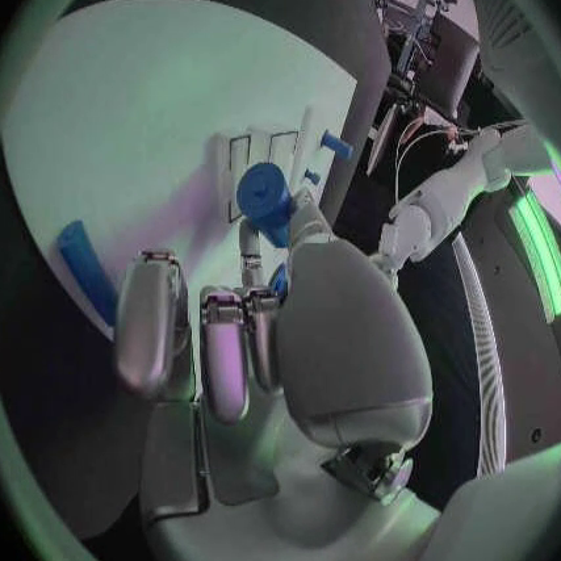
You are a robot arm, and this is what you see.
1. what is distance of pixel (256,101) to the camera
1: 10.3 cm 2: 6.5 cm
1: 10.3 cm
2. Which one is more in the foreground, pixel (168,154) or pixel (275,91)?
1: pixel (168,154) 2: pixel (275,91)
1: pixel (168,154)
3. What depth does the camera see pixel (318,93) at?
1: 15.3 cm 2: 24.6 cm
1: 15.3 cm
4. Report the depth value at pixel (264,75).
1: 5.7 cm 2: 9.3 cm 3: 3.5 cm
2: 9.3 cm
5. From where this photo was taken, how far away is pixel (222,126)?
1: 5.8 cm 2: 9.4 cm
2: 9.4 cm
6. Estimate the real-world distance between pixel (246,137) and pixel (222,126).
1.7 cm
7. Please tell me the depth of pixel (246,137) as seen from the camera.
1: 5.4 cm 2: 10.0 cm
2: 10.0 cm
